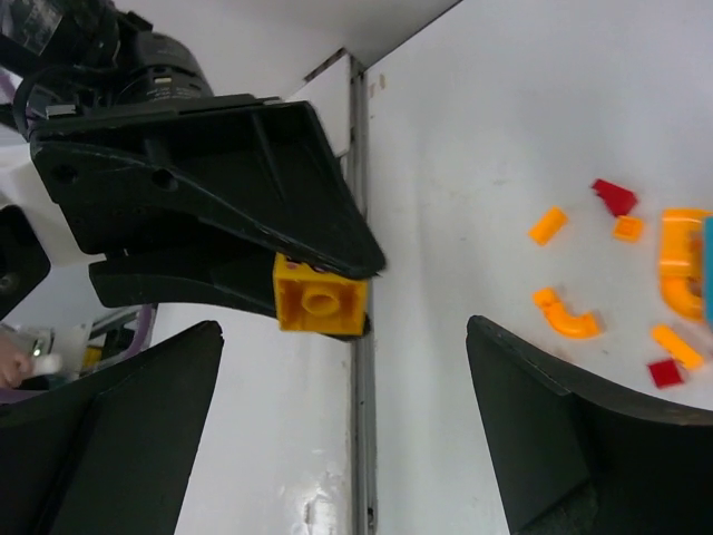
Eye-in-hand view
How far forward must the end effector still travel before its fingertips draw level with the small orange lego at (553,220)? Answer in mm.
Answer: 181 millimetres
How far forward must the end effector still travel before its fingertips draw level with the small red block at (664,372)? Answer in mm.
Answer: 48 millimetres
How far across, left or right, is the small red block at (664,372) from the jaws? Answer in mm.
Answer: right by 203 millimetres
Left/right offset of the small orange lego at (553,220) with respect to the end effector? Answer in mm.
Answer: right by 166 millimetres
